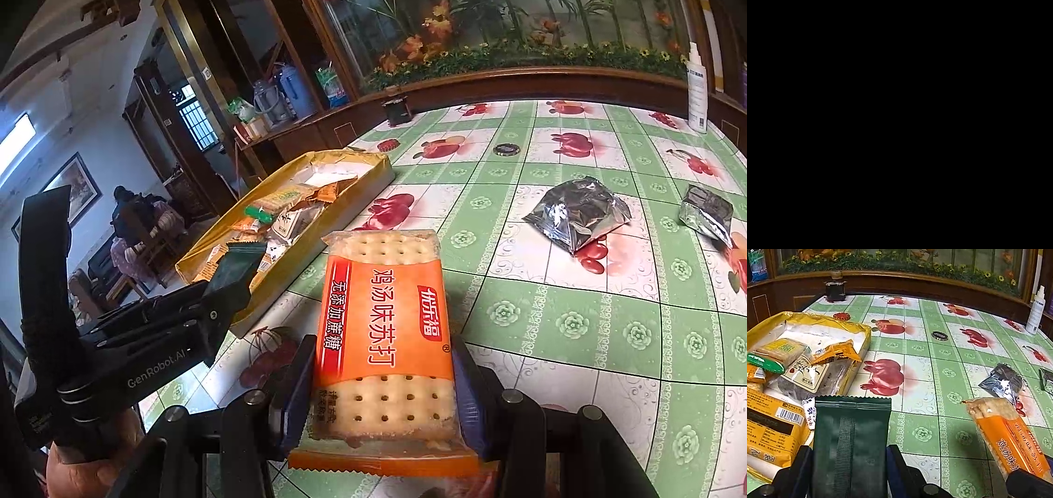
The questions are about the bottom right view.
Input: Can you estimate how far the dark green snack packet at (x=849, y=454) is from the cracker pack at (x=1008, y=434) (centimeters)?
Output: Roughly 11.3 cm in a straight line.
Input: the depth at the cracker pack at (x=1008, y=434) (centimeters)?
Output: It's about 13.3 cm away.
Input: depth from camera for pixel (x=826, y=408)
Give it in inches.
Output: Its depth is about 5.0 in.
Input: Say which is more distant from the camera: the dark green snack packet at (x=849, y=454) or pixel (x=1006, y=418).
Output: Pixel (x=1006, y=418), by depth.
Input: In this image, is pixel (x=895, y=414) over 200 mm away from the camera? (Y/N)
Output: Y
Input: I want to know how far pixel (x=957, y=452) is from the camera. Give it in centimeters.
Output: It's roughly 21.2 cm from the lens.
